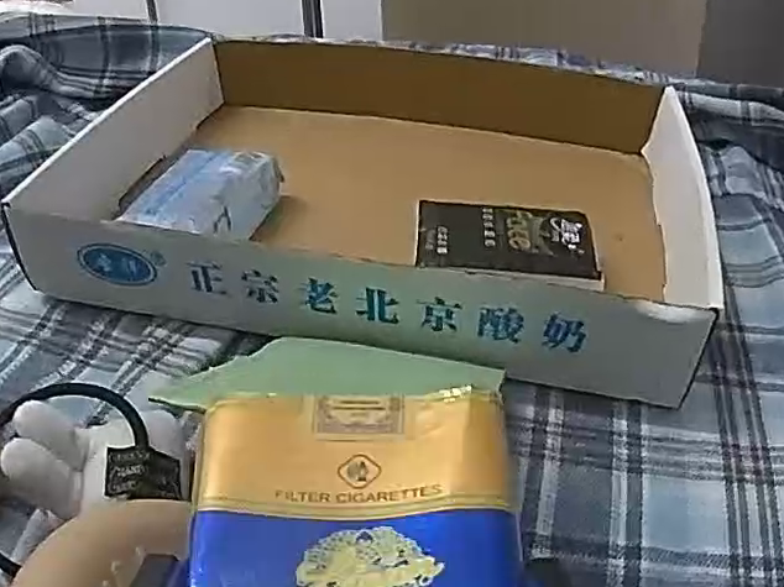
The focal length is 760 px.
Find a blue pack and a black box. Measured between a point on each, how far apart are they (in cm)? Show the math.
Blue pack: at (208, 190), depth ≈ 27.0 cm
Black box: at (508, 236), depth ≈ 25.5 cm
Difference across the image ≈ 10.8 cm
Depth difference = 27.0 − 25.5 = 1.5 cm
Total distance = √(difference across the image² + depth difference²) = √(10.8² + 1.5²) = 10.9 cm
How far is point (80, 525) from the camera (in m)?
0.14
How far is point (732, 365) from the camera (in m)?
0.24
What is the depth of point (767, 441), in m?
0.21
